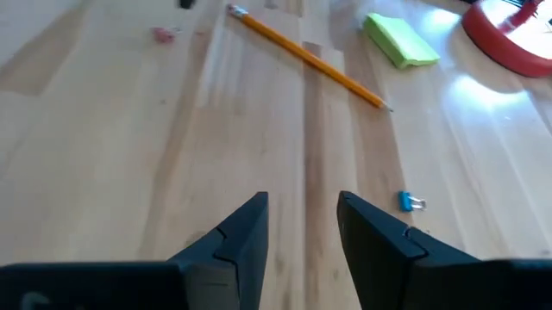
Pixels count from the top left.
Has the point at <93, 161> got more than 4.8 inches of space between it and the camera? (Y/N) Y
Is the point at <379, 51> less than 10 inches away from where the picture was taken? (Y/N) N
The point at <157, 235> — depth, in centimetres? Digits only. 16.1
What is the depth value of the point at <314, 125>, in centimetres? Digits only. 23.5
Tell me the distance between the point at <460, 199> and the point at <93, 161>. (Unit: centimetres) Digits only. 27.9
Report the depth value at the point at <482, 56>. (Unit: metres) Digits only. 0.384
